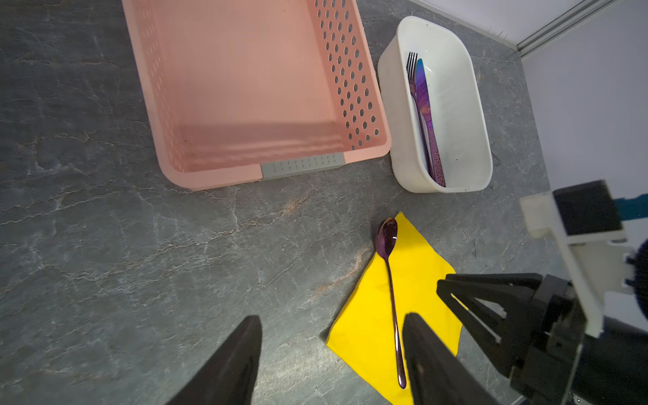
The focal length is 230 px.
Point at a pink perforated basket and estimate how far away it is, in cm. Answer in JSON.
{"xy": [245, 87], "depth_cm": 27.0}
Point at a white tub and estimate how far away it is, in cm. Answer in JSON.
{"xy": [485, 146], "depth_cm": 36.6}
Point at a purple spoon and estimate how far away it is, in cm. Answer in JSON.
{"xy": [390, 277], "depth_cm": 31.6}
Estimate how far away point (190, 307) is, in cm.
21.7
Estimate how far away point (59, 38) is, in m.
0.206
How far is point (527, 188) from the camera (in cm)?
53.1
